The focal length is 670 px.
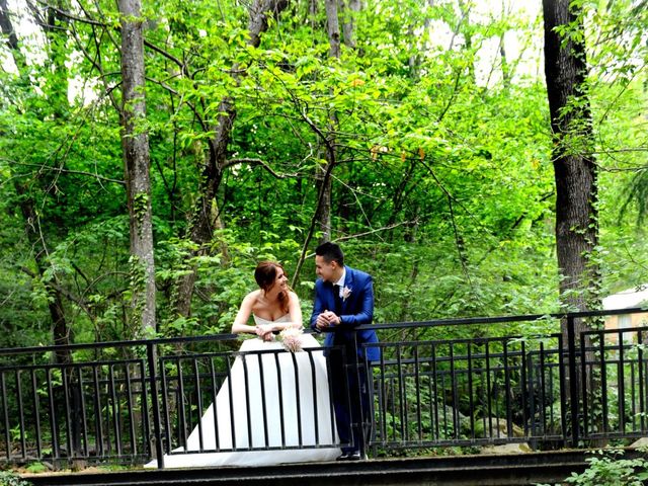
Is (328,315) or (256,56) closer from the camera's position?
(328,315)

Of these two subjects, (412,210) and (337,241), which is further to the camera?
(412,210)

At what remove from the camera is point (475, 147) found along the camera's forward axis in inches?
439

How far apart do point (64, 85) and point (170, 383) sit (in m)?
7.21

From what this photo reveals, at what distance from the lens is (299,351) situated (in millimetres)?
5938

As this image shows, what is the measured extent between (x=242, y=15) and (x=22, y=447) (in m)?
10.9

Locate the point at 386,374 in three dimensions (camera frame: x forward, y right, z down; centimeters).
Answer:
(1033, 96, 203)

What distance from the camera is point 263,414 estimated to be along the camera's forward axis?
5.80 m

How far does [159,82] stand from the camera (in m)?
10.8

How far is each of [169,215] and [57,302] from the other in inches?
128

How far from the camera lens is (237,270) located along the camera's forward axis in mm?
10164

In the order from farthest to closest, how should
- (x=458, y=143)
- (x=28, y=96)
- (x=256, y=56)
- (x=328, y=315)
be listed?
(x=28, y=96) → (x=458, y=143) → (x=256, y=56) → (x=328, y=315)

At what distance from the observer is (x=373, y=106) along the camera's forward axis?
9234 mm

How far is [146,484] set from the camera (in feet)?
19.0

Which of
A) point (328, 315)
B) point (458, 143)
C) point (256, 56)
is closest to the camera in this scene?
point (328, 315)

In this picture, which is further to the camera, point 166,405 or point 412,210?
point 412,210

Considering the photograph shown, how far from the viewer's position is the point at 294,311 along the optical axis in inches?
243

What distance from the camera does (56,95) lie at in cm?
1421

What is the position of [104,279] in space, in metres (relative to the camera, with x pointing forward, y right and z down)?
(14.41, -4.73, 0.80)

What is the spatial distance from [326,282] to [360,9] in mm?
12333

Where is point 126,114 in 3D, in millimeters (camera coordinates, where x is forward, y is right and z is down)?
(10953, -3248, -2102)

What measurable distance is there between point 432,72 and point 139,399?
329 inches

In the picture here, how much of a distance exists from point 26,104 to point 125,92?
3.96 meters
